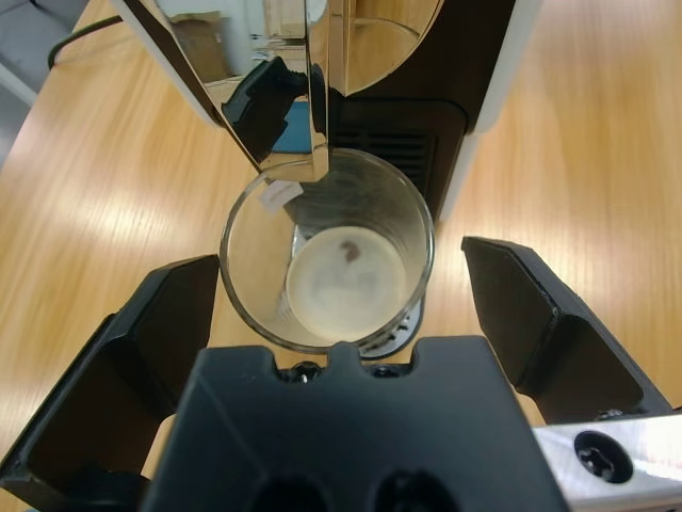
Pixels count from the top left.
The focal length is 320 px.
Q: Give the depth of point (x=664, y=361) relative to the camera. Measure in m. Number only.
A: 0.171
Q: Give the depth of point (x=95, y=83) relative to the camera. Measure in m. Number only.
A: 0.301
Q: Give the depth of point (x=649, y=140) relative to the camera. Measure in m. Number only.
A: 0.206
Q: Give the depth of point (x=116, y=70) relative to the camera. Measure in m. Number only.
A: 0.301
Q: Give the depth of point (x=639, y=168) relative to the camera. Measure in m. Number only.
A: 0.202
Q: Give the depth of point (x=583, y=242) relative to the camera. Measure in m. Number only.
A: 0.195
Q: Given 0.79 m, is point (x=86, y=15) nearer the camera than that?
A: yes
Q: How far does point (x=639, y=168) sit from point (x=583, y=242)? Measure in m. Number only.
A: 0.067
